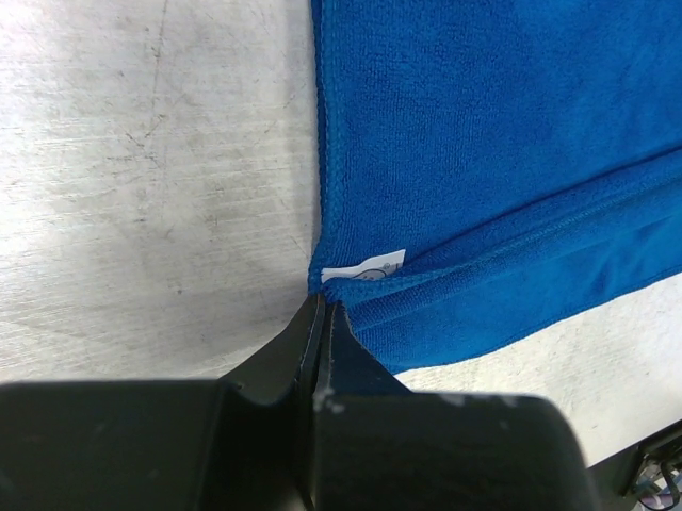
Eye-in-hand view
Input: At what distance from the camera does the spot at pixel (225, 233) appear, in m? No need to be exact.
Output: 0.13 m
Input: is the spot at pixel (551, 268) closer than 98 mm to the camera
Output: Nope
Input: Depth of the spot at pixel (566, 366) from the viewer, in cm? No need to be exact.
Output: 26 cm
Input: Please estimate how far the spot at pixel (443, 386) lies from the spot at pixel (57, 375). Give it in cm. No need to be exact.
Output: 17 cm
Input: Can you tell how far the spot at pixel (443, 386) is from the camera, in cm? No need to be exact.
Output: 22 cm
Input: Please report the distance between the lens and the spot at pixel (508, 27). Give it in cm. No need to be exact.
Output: 14 cm
